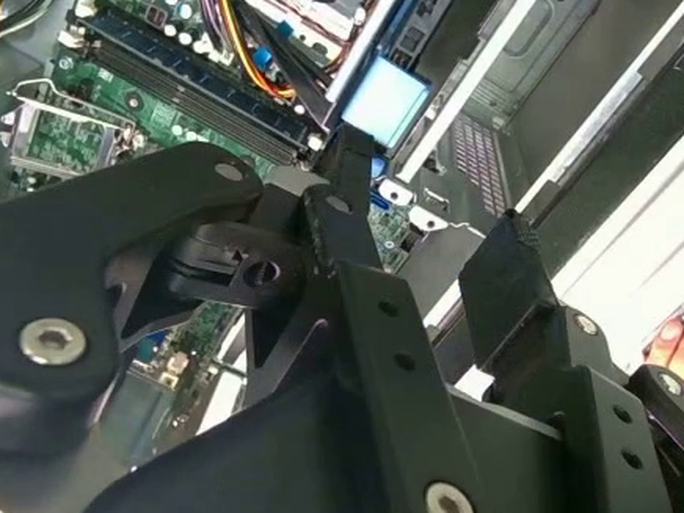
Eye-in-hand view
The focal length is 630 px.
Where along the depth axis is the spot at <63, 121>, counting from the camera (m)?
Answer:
Somewhere near 0.396 meters.
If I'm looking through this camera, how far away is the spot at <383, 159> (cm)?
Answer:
About 22.7 centimeters.
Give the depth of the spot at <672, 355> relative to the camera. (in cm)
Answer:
Depth: 43.1 centimeters.
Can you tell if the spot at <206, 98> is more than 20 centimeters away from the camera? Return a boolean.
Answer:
true
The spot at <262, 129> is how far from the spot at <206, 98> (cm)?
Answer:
I get 3.7 centimeters.
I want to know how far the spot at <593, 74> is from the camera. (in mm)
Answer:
The spot at <593, 74> sits about 268 millimeters away.
